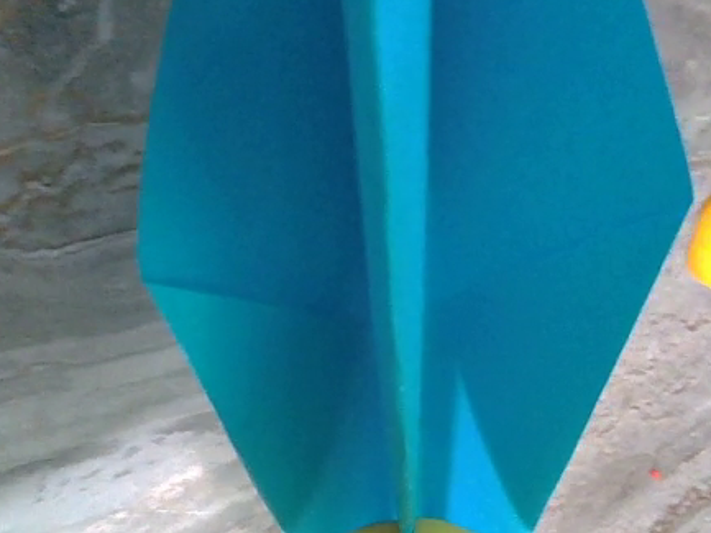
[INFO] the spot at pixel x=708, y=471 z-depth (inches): 9
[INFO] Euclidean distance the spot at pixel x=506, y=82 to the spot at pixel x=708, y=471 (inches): 8
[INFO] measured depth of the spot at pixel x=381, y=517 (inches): 4
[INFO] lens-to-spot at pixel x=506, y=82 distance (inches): 3
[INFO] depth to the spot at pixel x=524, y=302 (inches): 4
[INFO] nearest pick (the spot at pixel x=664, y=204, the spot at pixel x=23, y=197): spot at pixel x=664, y=204
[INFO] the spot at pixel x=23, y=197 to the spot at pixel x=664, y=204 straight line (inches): 4
